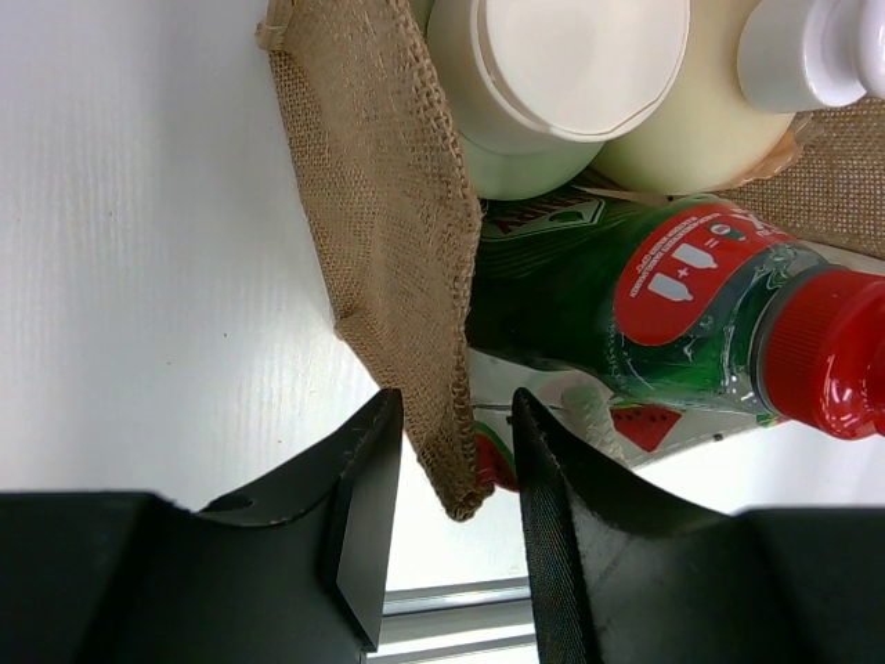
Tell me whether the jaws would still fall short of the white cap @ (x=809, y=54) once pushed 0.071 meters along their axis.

Nope

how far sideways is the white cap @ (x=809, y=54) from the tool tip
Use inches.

3.3 inches right

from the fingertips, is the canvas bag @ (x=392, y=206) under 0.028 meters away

Nope

